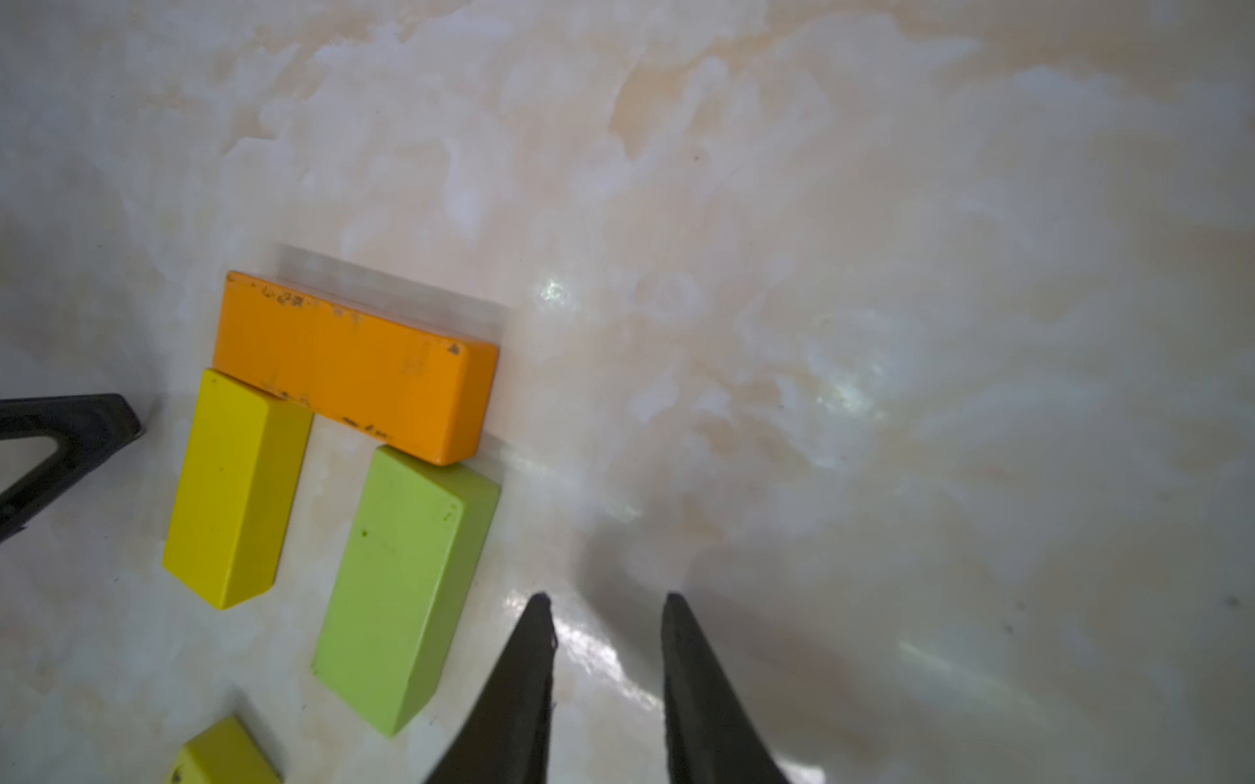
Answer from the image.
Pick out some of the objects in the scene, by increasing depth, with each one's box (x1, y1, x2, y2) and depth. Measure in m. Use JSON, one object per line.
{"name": "green block", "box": [312, 447, 499, 737], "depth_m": 0.105}
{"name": "orange block", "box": [213, 272, 498, 466], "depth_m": 0.107}
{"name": "yellow block", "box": [163, 370, 312, 610], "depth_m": 0.125}

